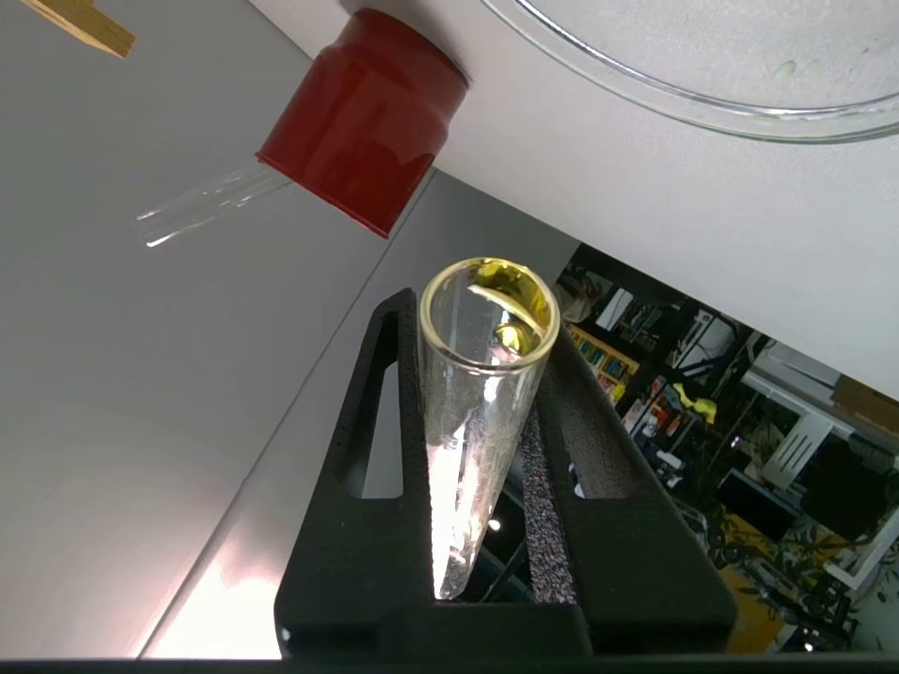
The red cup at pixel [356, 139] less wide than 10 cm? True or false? True
